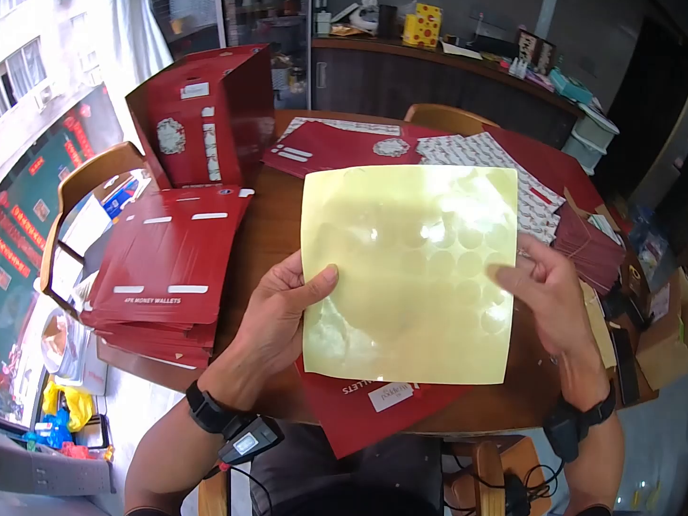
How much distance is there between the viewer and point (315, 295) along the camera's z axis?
0.902 ft

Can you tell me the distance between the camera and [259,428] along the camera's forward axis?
23.9 centimetres

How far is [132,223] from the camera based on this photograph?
0.386m

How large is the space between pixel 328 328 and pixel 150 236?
1.006ft

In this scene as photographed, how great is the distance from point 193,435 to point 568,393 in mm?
396

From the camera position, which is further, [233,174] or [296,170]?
[296,170]

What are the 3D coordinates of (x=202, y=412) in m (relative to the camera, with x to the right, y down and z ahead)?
(-0.138, 0.148, 0.228)

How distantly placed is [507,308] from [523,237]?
7.6 centimetres

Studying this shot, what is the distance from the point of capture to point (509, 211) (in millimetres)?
245

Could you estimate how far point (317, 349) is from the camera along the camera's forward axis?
285 millimetres

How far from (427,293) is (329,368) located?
12.2cm

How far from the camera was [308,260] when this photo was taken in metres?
0.289

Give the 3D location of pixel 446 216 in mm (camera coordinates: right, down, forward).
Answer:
(96, -39, 259)

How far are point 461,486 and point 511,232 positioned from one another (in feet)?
2.013

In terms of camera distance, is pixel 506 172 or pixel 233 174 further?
pixel 233 174

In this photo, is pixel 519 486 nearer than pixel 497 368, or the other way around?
pixel 497 368

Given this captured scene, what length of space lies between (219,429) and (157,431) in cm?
7.6

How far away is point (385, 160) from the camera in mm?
514

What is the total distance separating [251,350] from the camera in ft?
0.813

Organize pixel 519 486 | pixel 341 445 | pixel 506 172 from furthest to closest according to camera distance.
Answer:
pixel 519 486 → pixel 341 445 → pixel 506 172

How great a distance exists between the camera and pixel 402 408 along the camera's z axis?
31.0 cm

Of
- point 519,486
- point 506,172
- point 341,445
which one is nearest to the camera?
point 506,172

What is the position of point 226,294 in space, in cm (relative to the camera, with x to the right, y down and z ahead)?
(-17.6, 5.3, 40.6)
